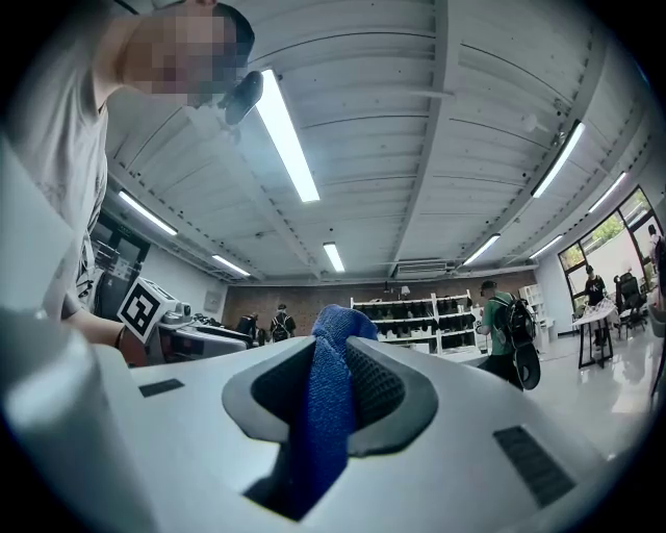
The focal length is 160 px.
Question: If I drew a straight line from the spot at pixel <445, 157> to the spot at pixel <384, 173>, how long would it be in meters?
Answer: 0.77

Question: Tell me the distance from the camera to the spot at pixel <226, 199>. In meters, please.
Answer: 2.07

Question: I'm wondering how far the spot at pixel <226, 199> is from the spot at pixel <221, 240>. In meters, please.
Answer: 1.58

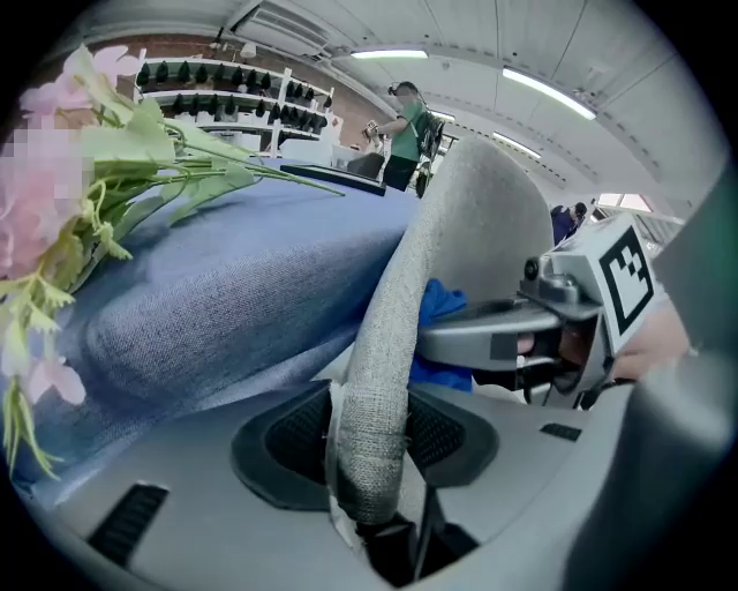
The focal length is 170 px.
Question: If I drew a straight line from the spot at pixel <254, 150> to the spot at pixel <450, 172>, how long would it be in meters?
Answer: 3.37

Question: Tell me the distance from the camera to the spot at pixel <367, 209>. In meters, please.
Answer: 0.18

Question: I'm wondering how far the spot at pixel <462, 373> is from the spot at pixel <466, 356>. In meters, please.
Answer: 0.02

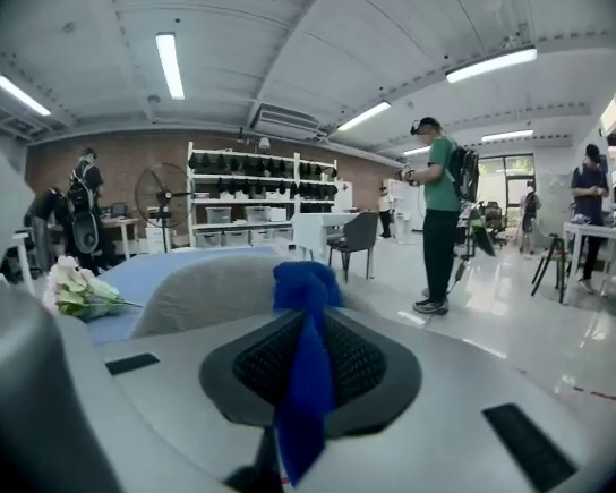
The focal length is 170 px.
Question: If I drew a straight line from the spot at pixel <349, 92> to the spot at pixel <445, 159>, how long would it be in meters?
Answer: 2.46

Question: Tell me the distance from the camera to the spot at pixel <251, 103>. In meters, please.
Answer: 2.57

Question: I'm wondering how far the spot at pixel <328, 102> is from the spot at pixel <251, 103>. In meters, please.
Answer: 1.52

